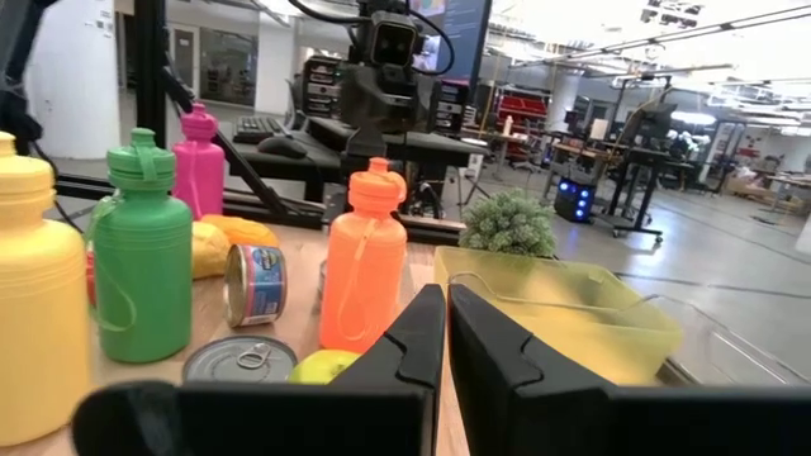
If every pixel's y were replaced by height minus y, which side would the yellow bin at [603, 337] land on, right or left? right
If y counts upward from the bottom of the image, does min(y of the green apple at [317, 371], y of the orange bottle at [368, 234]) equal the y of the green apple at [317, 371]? yes
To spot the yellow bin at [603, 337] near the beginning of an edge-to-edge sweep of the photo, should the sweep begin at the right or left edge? right
